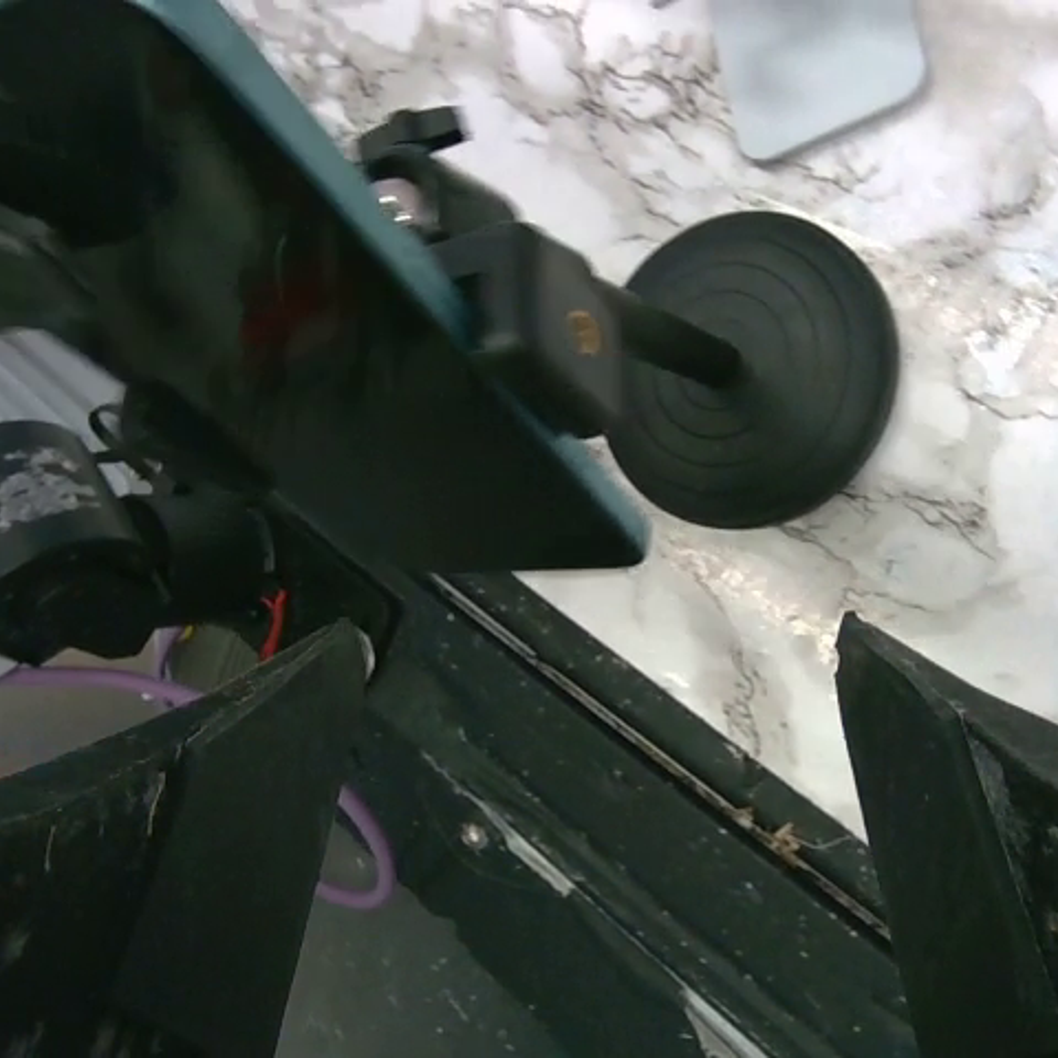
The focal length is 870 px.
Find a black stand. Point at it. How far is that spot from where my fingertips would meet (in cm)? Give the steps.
Where the fingertips would meet: pixel (596, 648), depth ≈ 14.9 cm
Black stand: pixel (754, 320), depth ≈ 29.3 cm
Forward = object depth - fingertip depth = 29.3 - 14.9 = 14.4 cm
Right of the fingertips ≈ 4.8 cm
Down from the fingertips ≈ -9.2 cm
Straight-line distance = √(forward² + right² + down²) = √(14.4² + 4.8² + (-9.2)²) = 17.7 cm
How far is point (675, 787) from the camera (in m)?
0.334
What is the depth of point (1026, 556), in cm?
27.2
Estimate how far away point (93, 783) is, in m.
0.083
